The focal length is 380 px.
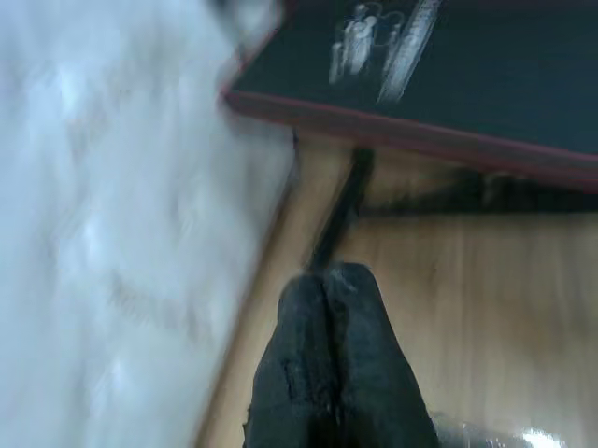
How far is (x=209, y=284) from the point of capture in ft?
1.990

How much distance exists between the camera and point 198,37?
21.79 inches

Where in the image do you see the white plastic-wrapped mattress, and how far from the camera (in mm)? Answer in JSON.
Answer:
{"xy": [112, 233], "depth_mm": 458}

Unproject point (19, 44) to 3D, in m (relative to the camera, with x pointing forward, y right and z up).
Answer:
(0.362, -0.274, 0.176)

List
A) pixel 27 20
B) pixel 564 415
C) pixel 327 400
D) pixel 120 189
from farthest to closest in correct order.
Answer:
pixel 564 415, pixel 120 189, pixel 27 20, pixel 327 400

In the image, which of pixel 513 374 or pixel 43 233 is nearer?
pixel 43 233

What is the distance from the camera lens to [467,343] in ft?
2.206

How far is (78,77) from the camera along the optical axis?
16.30 inches

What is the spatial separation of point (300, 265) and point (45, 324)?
1.585 feet

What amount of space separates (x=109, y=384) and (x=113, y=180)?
0.835ft

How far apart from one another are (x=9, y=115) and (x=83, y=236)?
5.55 inches

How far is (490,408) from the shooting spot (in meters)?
0.622

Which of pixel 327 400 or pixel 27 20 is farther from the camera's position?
pixel 27 20

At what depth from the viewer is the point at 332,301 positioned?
3.20 inches

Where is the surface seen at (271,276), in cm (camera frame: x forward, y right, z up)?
(79.1, -6.4, -10.8)

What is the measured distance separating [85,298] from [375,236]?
55.4 centimetres

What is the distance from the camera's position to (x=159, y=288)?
52.3 centimetres

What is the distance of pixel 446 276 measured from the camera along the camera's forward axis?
74.6 cm
